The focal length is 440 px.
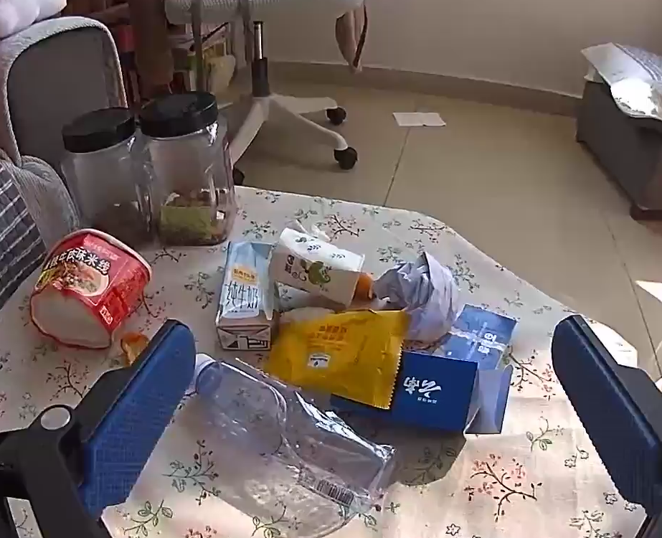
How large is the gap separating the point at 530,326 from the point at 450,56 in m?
1.52

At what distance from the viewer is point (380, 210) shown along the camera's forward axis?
0.57 metres

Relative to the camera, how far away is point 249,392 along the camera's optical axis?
33.4cm

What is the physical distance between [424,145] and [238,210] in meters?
0.91

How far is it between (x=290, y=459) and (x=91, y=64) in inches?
22.00

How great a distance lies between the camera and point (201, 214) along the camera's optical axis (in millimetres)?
505

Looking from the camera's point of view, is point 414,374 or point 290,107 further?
point 290,107

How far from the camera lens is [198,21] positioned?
802mm

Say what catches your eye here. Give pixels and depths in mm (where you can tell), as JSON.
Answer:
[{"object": "red noodle cup", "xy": [89, 287], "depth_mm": 360}, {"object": "yellow wrapper", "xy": [340, 351], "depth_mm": 335}, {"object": "blue box", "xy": [433, 391], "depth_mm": 307}, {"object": "milk carton", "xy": [244, 298], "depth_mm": 418}, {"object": "white drink carton", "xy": [315, 272], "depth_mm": 393}, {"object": "crushed clear plastic bottle", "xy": [290, 445]}]

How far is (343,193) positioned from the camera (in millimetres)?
1105

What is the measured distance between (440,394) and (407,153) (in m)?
1.07

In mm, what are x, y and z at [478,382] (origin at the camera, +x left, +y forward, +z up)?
(-106, 306, -86)

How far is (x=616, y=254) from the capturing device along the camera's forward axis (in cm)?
88.8

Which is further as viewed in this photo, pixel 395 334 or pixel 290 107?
pixel 290 107

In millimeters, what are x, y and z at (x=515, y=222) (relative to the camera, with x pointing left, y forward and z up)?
(-443, 999, 106)

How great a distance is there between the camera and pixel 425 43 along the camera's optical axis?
1593mm

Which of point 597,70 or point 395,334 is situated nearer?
point 395,334

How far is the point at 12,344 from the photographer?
0.38 meters
